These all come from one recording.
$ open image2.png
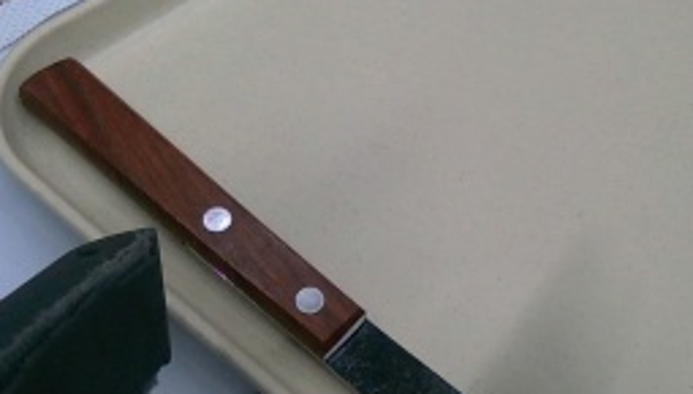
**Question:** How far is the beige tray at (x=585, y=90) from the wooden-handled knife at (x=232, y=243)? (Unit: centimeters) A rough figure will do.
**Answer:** 12

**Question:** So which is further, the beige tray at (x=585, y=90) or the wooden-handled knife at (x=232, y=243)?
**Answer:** beige tray

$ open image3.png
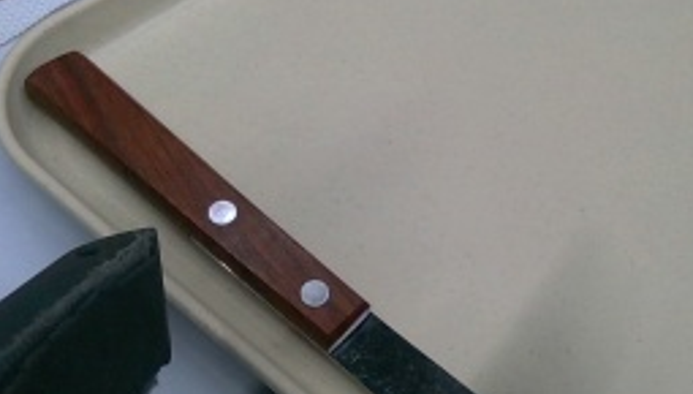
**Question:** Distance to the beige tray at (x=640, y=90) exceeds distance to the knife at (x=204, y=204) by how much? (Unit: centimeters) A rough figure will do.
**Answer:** 5

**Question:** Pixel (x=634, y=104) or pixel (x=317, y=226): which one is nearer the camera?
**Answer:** pixel (x=317, y=226)

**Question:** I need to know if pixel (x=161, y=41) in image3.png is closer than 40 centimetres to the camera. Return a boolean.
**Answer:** True

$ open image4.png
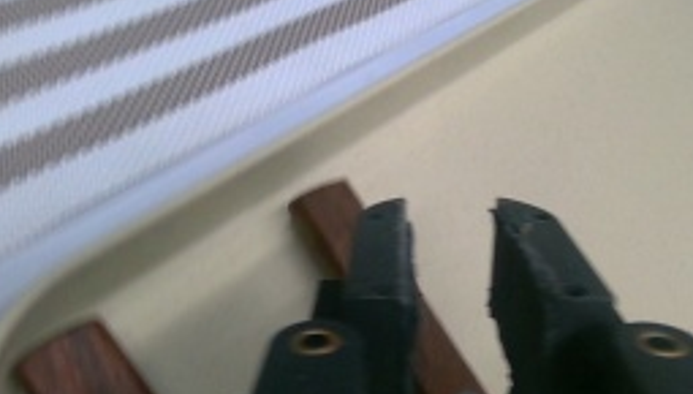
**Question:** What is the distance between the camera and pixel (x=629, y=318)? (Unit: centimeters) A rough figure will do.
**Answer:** 15

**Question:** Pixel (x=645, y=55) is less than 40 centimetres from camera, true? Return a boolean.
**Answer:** True

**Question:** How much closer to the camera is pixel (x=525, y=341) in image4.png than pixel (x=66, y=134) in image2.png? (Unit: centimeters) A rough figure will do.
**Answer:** 6

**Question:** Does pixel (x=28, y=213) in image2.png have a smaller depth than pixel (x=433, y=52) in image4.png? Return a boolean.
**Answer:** True

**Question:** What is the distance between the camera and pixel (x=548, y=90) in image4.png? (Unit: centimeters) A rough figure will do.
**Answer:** 20

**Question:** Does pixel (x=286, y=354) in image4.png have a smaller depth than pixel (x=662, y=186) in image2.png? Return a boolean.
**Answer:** True

